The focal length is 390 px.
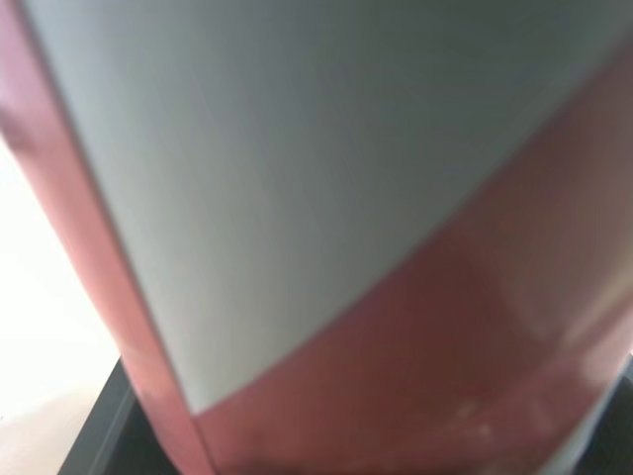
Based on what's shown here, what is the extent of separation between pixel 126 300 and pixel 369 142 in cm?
3.3

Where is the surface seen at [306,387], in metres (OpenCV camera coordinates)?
(-0.001, 0.016, 0.042)

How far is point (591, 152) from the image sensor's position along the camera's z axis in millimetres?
37

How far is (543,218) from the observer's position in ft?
0.13

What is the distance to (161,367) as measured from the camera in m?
0.05

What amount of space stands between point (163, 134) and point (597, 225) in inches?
1.77

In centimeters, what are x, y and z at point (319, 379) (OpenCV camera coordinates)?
(0.0, 1.5, 4.1)

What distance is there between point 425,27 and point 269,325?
0.104 ft

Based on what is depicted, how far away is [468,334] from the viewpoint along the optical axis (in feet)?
0.13

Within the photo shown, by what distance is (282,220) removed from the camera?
0.124 feet

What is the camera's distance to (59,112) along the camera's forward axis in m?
0.04

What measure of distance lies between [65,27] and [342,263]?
3.5 centimetres

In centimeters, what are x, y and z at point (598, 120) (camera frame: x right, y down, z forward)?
(2.7, -1.1, 3.7)

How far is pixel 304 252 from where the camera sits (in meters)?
0.04

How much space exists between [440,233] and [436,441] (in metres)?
0.03

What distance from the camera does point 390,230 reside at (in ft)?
0.12

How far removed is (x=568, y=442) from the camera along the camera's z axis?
0.247 feet
